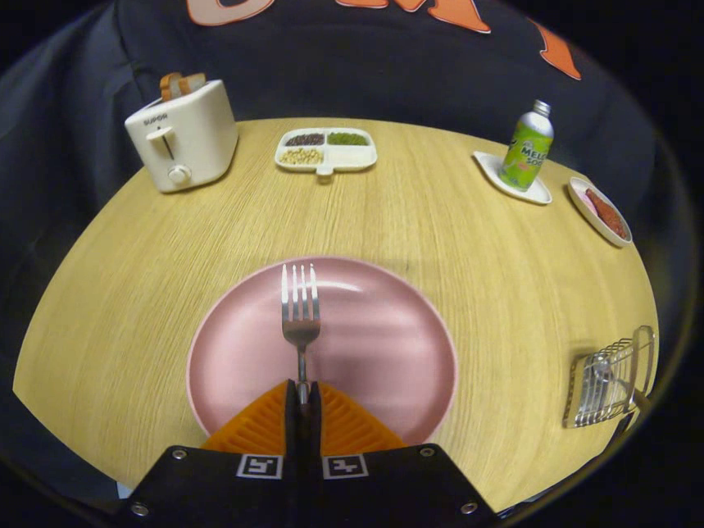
Give me the range from the camera to the spot at pixel (107,307). Use a full sentence.

The spot at pixel (107,307) appears at a camera distance of 9 in.

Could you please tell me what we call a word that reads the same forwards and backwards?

A palindrome

ok so the spot at pixel (180,320) and the spot at pixel (317,206), which one is further away from the camera in this shot
Use a full sentence.

Of the spot at pixel (180,320) and the spot at pixel (317,206), the more distant from the viewpoint is the spot at pixel (317,206).

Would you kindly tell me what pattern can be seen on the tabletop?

Wood grain

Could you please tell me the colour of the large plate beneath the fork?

Pink

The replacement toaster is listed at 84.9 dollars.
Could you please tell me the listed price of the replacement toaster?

84.9 dollars

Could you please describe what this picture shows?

A gripper holds a fork over a large plate on a table, with a toaster, a divided dish of small foods, a bottle, a small dish of food and a wire basket around it.

